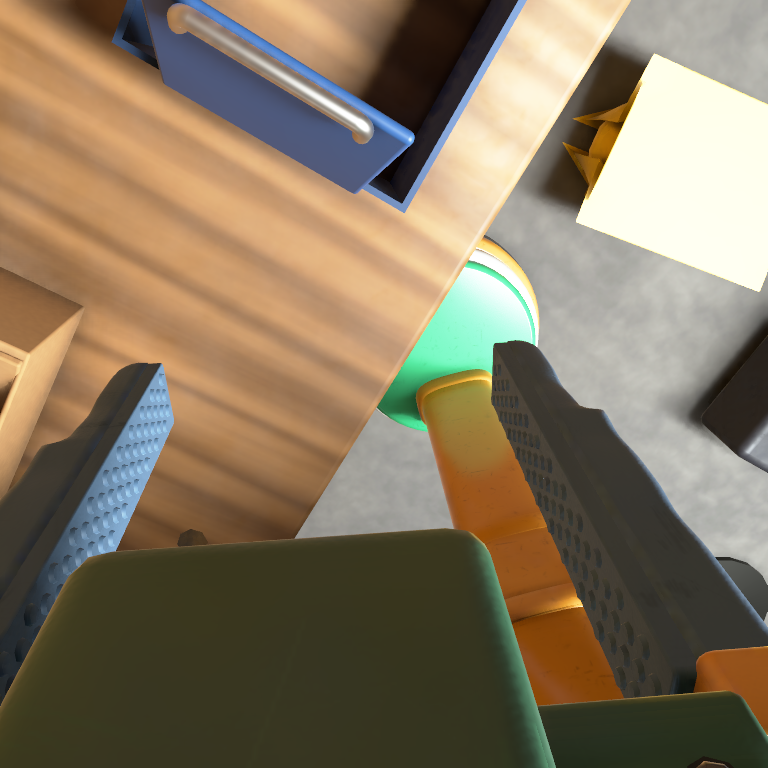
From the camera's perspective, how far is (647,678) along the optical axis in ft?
0.27

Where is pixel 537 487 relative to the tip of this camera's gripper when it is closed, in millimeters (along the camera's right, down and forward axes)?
(43, 21, -36)

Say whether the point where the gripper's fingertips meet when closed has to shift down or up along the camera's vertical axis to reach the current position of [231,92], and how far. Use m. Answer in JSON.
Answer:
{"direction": "up", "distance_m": 0.138}

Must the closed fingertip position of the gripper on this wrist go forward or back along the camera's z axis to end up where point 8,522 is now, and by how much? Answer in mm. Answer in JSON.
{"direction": "back", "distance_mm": 63}

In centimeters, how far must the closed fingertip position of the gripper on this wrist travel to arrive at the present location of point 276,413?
39.4

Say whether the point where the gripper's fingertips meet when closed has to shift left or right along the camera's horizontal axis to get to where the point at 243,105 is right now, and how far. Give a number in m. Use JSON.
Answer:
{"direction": "left", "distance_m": 0.056}

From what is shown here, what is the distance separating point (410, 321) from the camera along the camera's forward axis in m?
0.53

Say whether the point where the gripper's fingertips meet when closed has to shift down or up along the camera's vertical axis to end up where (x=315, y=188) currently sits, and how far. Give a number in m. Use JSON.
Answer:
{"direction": "up", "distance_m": 0.141}

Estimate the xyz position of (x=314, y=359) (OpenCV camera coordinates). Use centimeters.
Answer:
(-5.6, -2.0, 53.7)

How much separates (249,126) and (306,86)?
112 mm

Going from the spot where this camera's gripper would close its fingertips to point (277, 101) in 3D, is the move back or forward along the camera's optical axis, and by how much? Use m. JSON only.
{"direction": "forward", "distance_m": 0.130}

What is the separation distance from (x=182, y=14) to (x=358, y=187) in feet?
0.46

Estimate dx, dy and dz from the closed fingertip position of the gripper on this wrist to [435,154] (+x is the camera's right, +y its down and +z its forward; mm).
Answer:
(43, -132, 216)

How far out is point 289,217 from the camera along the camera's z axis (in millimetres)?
491

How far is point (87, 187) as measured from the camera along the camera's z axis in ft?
1.55

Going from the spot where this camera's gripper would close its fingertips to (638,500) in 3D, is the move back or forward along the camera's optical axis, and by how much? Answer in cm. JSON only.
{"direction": "back", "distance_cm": 6.4}

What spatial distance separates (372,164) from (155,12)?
0.11 meters

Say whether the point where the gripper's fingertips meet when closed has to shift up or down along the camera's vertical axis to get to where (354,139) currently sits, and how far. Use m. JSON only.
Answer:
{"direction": "up", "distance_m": 0.100}

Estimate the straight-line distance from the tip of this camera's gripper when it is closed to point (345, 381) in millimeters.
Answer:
379

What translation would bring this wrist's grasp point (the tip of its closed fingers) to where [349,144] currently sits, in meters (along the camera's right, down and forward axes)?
(-0.003, -0.110, 0.139)
